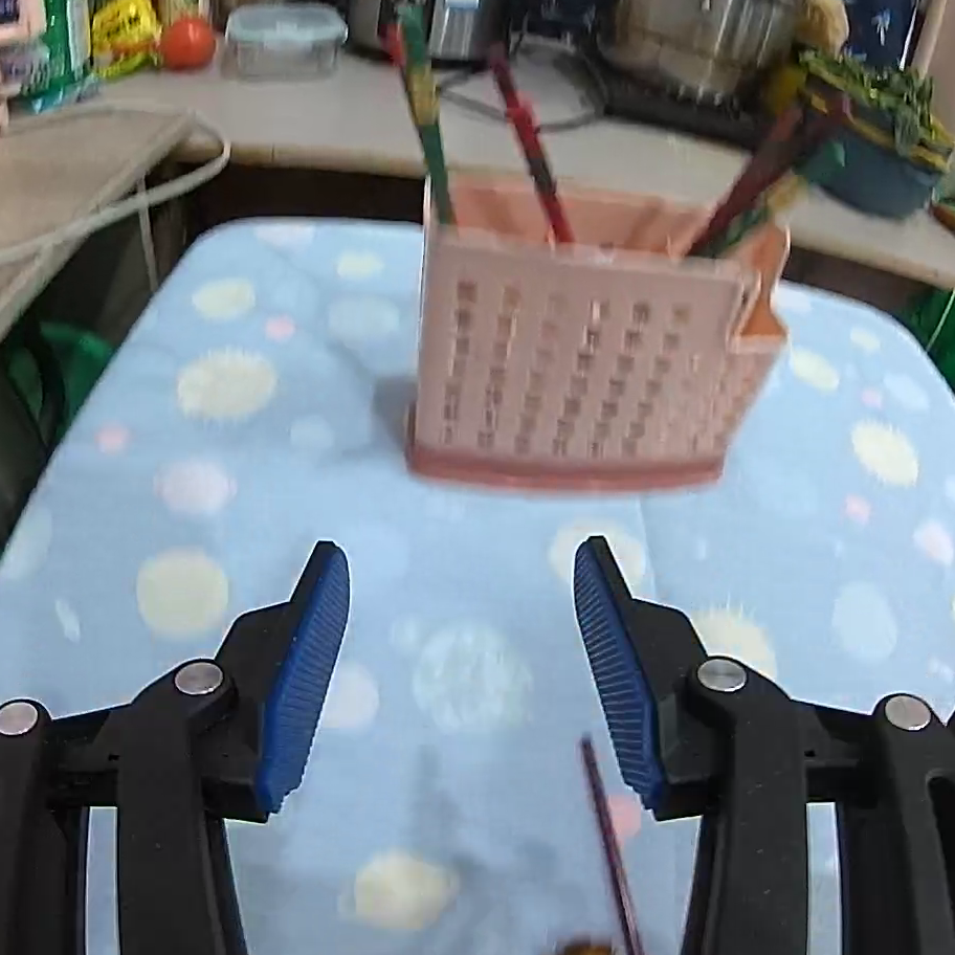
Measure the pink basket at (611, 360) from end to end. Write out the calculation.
Real size ≈ 15.6 cm
Edges: (590, 489), (612, 193)
Apparent size = sqrt((612 - 590)^2 + (489 - 193)^2) = 297 px
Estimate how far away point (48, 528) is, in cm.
27.9
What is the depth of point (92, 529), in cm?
28.4
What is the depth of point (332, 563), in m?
0.112
